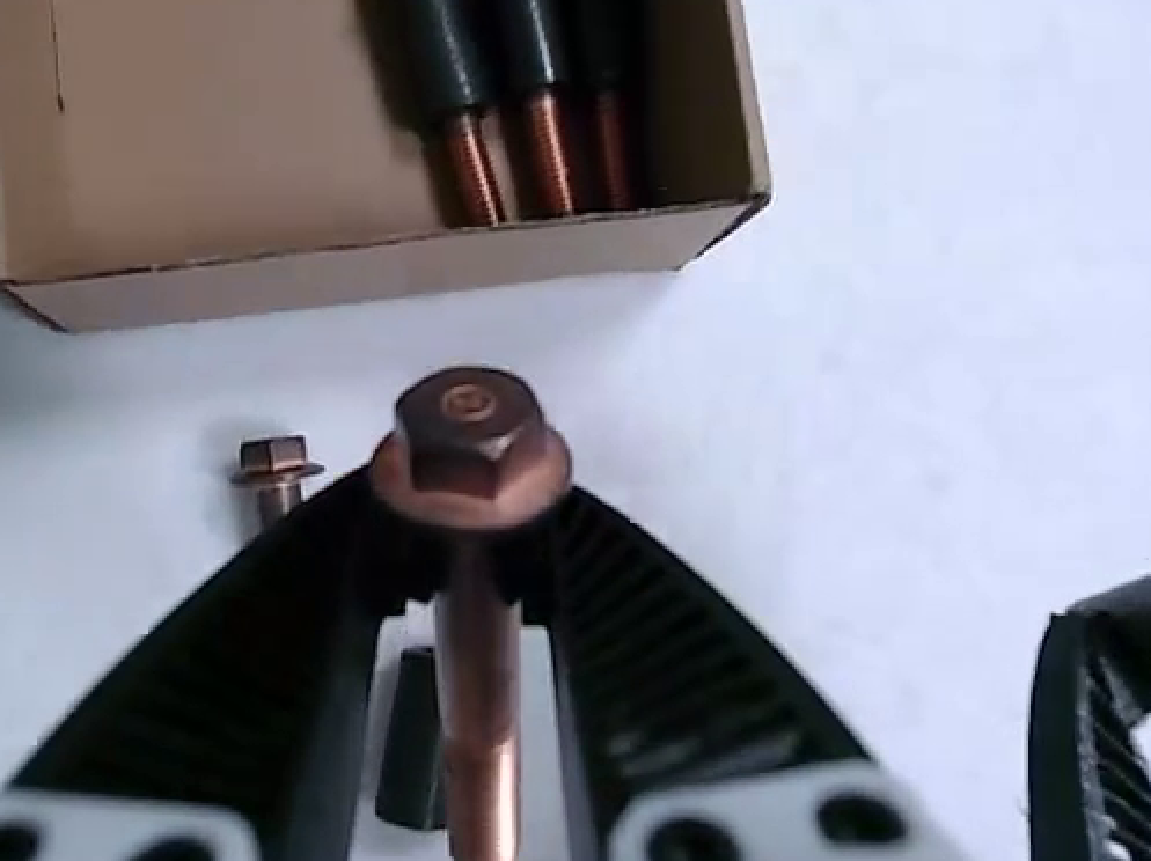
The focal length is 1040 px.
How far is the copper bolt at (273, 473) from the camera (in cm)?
24.0
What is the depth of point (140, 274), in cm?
20.7
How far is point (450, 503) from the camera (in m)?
0.114
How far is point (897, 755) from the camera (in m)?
0.258
